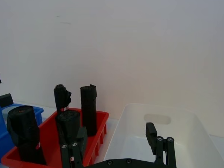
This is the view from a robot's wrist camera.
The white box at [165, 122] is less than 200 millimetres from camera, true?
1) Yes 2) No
2

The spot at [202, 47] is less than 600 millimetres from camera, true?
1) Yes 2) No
1

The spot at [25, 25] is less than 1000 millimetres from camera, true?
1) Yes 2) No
1

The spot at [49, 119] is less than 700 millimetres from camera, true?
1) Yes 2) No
1

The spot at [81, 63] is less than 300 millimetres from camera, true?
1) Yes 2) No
2

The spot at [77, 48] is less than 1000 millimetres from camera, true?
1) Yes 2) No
1

